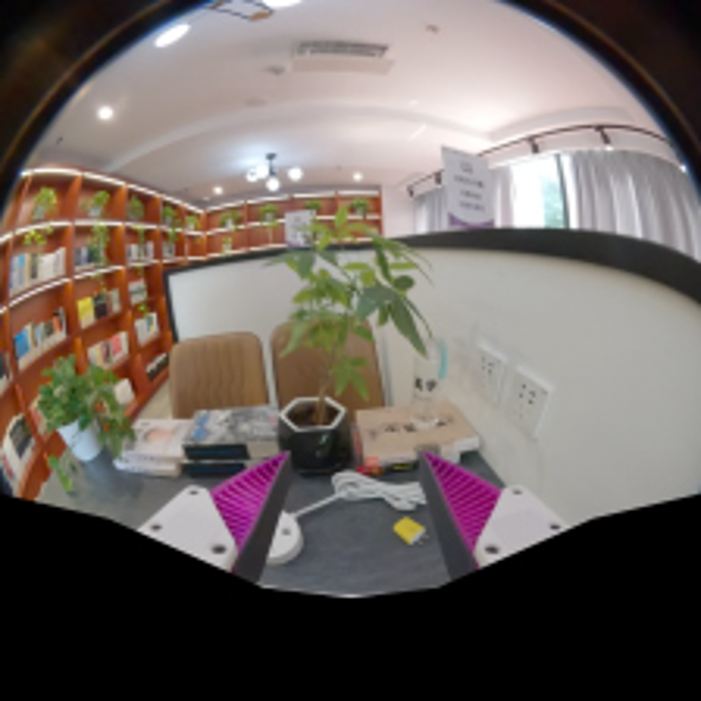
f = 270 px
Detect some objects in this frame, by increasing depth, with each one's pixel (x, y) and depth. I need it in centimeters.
- white round device: [286, 542]; 31.4 cm
- yellow object: [408, 530]; 34.2 cm
- white wall socket: [527, 399]; 35.7 cm
- white wall socket: [492, 367]; 44.7 cm
- book: [245, 433]; 48.7 cm
- book: [154, 439]; 49.4 cm
- white sign: [467, 189]; 51.7 cm
- book: [389, 436]; 52.4 cm
- brown chair: [220, 370]; 95.1 cm
- brown chair: [298, 373]; 103.6 cm
- white sign: [298, 236]; 144.0 cm
- green potted plant: [230, 220]; 402.8 cm
- green potted plant: [358, 204]; 427.5 cm

